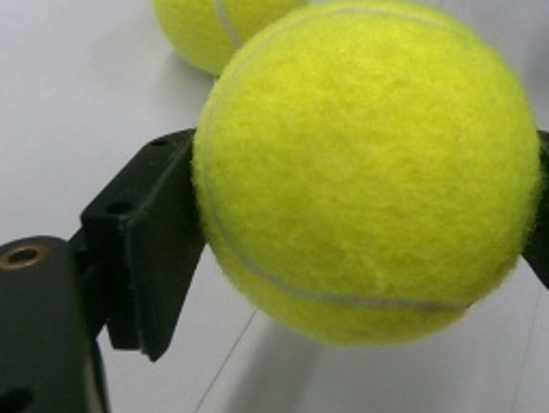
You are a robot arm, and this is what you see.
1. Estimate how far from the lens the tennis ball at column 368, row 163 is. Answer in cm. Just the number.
7.1
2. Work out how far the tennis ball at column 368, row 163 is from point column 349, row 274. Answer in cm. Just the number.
1.8
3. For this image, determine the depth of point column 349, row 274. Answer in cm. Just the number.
7.4
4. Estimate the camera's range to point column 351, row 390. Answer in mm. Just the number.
149
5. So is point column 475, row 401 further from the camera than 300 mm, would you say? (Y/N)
N
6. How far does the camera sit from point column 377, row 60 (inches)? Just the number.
2.8
